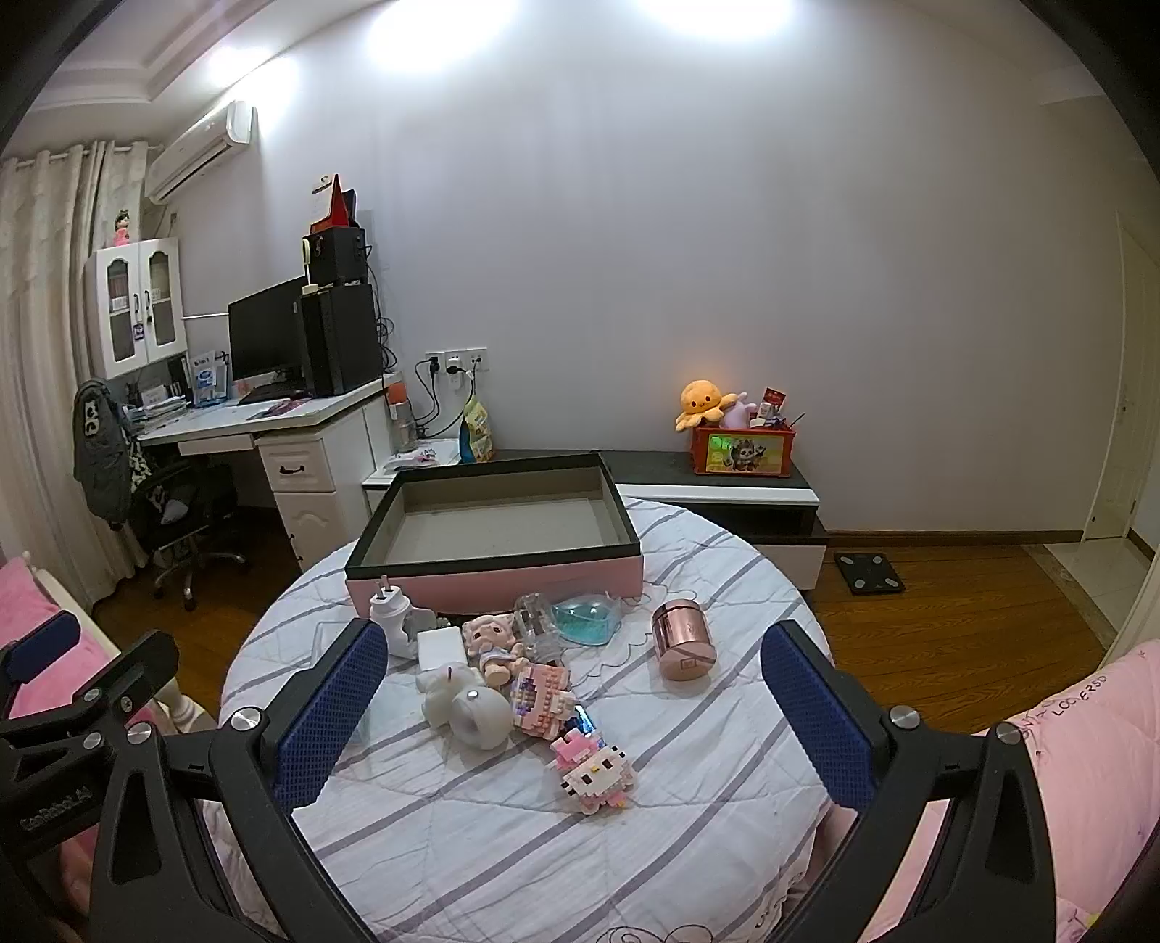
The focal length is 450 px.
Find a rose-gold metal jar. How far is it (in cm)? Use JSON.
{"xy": [686, 653], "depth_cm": 31.1}
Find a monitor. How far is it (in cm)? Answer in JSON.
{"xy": [263, 335], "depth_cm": 143.8}
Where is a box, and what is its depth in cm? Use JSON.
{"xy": [718, 450], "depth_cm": 135.7}
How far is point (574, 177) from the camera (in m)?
1.219
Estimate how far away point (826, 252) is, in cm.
119.0
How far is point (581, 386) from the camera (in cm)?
154.9
